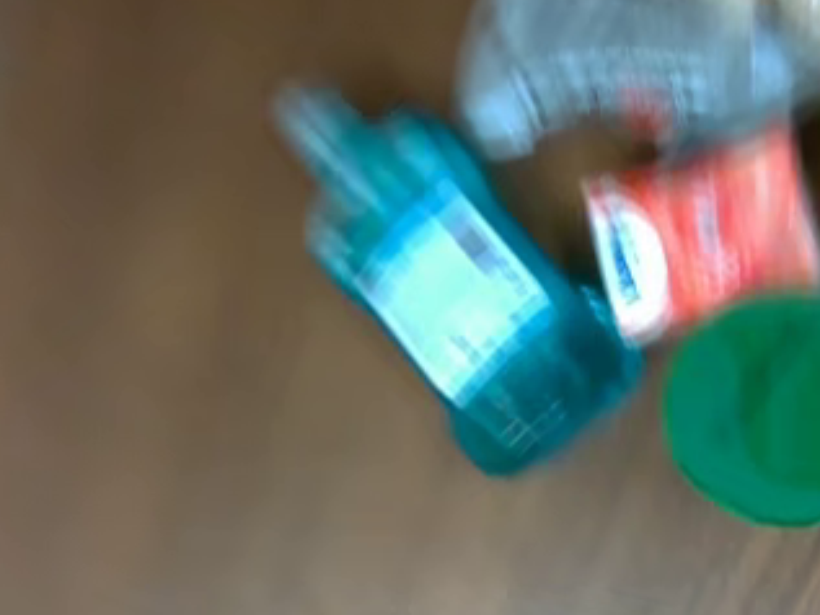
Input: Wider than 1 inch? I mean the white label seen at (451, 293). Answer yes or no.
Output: Yes
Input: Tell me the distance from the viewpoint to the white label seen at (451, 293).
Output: Roughly 11.8 inches
